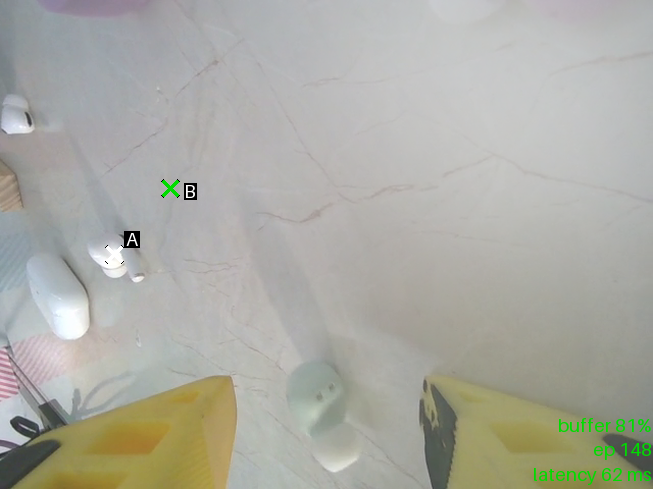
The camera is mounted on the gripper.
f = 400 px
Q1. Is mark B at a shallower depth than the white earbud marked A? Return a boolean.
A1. True

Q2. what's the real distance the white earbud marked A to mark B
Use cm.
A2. Approximately 5.8 centimeters

